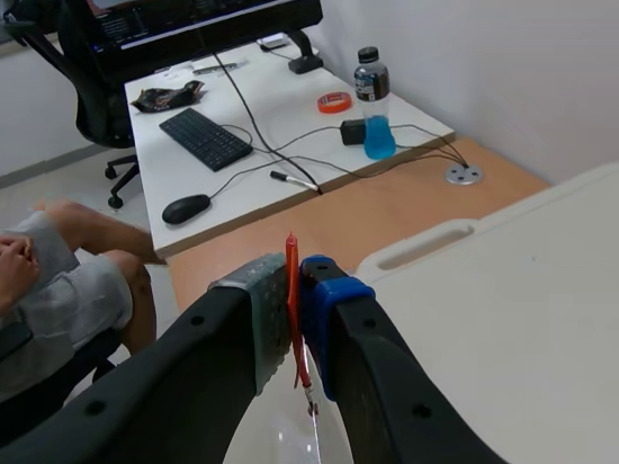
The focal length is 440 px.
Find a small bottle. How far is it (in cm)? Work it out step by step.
Position in the image: (371, 73)
Edge pixels: (369, 48), (379, 159)
Apparent size = sqrt((379 - 369)**2 + (159 - 48)**2) = 111 px
Physical size ~ 22.1 cm
Depth = focal length * physical size / apparent size = 440 * 22.1 / 111 = 87.6 cm
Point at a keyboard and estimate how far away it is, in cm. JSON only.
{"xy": [209, 141], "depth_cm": 112.6}
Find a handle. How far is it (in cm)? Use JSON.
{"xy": [406, 250], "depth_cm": 43.3}
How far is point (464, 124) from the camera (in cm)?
96.5
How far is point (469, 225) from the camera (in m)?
0.44
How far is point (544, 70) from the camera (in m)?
0.70
